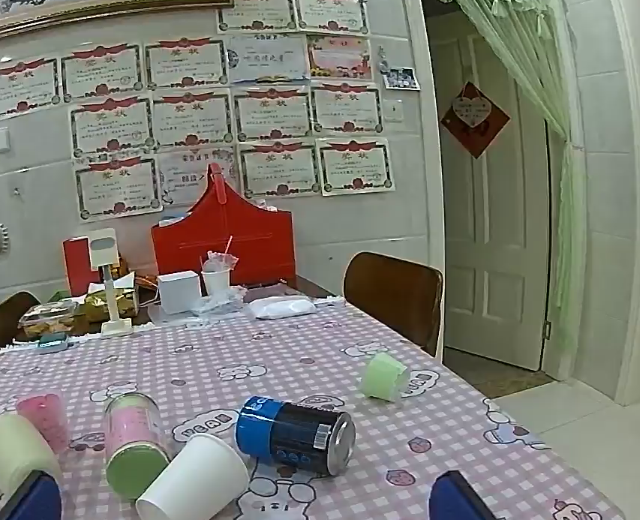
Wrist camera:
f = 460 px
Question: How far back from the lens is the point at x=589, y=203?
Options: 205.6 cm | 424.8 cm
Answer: 205.6 cm

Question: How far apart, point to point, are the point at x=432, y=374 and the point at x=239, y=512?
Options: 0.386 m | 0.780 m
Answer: 0.386 m

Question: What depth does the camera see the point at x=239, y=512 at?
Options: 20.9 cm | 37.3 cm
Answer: 37.3 cm

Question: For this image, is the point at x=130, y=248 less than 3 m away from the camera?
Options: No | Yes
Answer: Yes

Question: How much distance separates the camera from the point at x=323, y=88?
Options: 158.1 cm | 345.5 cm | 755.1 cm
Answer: 158.1 cm

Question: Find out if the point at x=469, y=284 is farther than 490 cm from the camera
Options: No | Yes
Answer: No

